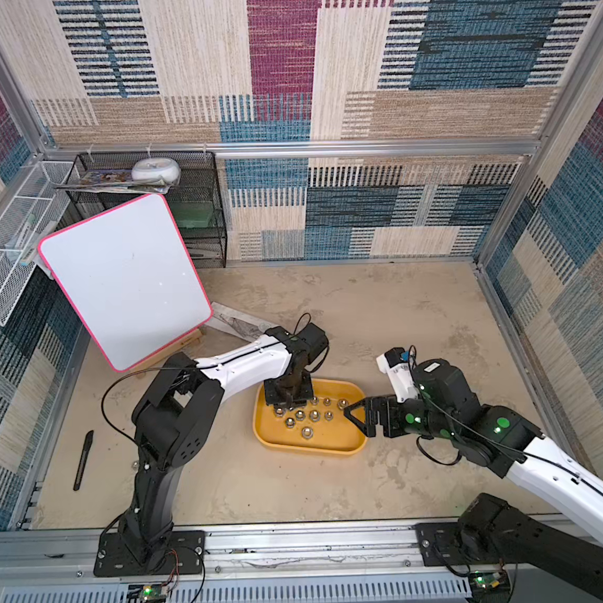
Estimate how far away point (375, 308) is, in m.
1.13
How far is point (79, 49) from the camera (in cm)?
79.1
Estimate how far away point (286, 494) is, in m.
0.82
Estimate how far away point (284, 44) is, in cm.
79.0
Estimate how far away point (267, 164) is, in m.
1.02
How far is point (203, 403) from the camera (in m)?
0.51
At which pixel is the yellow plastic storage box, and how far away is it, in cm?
(320, 425), 90.5 cm
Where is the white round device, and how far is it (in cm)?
(166, 172), 89.5 cm
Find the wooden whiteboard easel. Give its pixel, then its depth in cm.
(197, 335), 100.7 cm
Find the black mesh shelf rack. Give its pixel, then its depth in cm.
(100, 187), 80.7 cm
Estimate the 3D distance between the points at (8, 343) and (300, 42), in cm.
86.0
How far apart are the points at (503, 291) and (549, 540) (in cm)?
75.4
